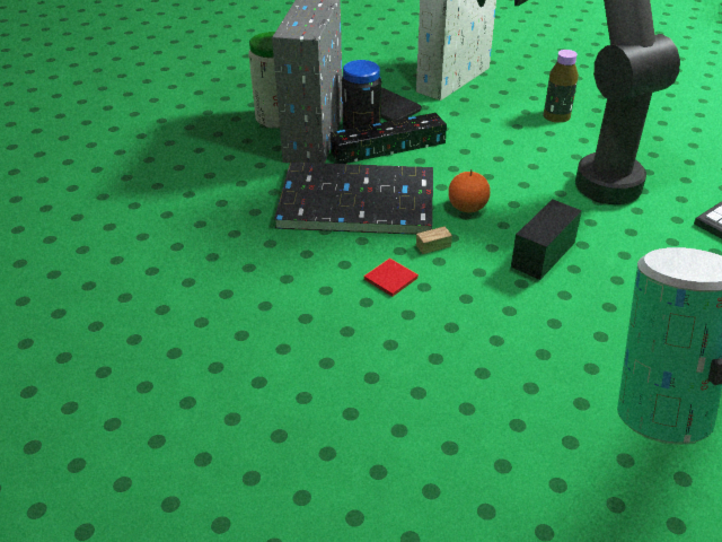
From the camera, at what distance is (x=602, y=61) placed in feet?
3.336

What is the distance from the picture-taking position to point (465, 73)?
1.389 m

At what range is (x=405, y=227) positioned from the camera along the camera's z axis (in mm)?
1053

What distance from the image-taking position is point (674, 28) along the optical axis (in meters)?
1.598

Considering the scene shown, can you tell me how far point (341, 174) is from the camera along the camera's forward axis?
1145mm

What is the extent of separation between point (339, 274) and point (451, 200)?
20.8 cm

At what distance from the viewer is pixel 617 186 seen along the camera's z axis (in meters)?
1.086

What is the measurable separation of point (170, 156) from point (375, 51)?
51.1 centimetres

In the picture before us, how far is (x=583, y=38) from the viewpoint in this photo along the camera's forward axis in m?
1.560

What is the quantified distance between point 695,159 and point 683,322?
81.9 centimetres

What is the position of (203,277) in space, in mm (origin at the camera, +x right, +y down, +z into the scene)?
(-203, 8, 992)

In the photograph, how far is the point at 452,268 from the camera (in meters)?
1.001

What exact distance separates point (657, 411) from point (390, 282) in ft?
1.621

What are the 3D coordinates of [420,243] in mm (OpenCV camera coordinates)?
(79, -37, 1022)

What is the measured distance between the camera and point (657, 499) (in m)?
0.731

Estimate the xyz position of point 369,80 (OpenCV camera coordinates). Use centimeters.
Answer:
(1.3, -29.6, 119.3)

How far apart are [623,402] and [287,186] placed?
0.689m

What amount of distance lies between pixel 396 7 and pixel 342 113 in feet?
1.670
